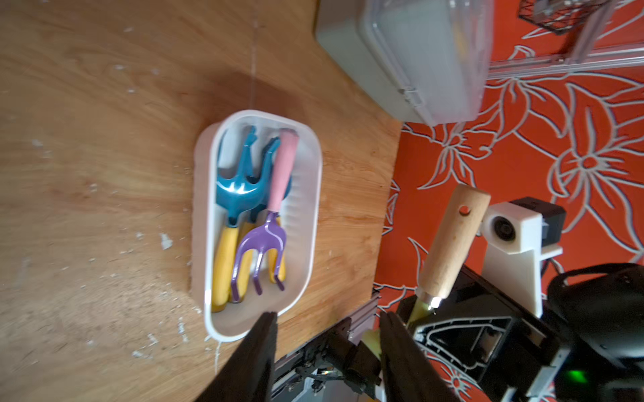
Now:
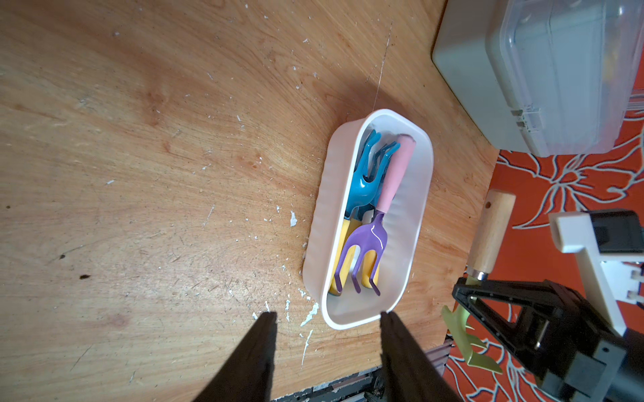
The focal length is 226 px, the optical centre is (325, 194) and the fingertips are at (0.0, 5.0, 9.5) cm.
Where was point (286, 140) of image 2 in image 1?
[131, 157]
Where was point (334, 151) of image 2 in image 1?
[199, 160]
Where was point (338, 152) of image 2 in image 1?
[202, 162]
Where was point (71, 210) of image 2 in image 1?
out of view
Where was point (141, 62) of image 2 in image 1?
out of view
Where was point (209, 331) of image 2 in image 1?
[69, 393]
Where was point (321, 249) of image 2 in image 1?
[201, 268]
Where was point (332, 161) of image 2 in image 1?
[199, 171]
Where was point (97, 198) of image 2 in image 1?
out of view
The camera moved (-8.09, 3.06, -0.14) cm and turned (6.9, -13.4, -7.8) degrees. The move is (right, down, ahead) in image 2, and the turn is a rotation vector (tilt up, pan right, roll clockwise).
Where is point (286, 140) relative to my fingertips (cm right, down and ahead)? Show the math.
In image 1: (131, 157)
Lens distortion: small
Corrected for the turn = (131, 157) rotated by (-6.9, 13.4, 7.8) degrees = (214, 169)
Shift in x = 214 - 286 = -72 px
Pixels from centre = 214 - 325 = -111 px
Depth = (focal length * move right - pixels from centre * move ahead) / shift = (226 * (-8.09) - (-111) * (-0.14)) / (-72) = (-1828.34 - 15.54) / (-72) = -1843.88 / (-72) = 25.6 cm
Right of the camera ~ -4.4 cm
Down from the camera ~ -5.7 cm
From the fingertips = (right, down, depth) - fingertips = (-4.4, -5.7, 25.6) - (0.0, 5.0, 9.5) = (-4.4, -10.7, 16.1) cm
Would closing now pinch that exact spot? no
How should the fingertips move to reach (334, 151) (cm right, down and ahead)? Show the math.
In image 1: (199, 160)
Lens distortion: small
Corrected for the turn = (199, 160) rotated by (-6.9, 13.4, 7.8) degrees = (266, 178)
Shift in x = 266 - 334 = -68 px
Pixels from centre = 266 - 325 = -59 px
Depth = (focal length * move right - pixels from centre * move ahead) / shift = (226 * (-8.09) - (-59) * (-0.14)) / (-68) = (-1828.34 - 8.26) / (-68) = -1836.6 / (-68) = 27.0 cm
Right of the camera ~ 1.1 cm
Down from the camera ~ -4.8 cm
From the fingertips = (right, down, depth) - fingertips = (1.1, -4.8, 27.0) - (0.0, 5.0, 9.5) = (1.1, -9.8, 17.5) cm
Would closing now pinch that exact spot? no
